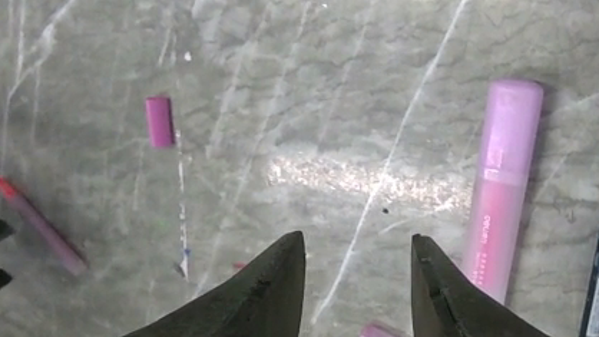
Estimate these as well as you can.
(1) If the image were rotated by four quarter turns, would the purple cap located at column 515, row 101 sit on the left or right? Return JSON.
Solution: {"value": "right"}
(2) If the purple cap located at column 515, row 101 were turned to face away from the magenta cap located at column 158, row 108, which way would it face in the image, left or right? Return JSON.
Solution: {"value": "right"}
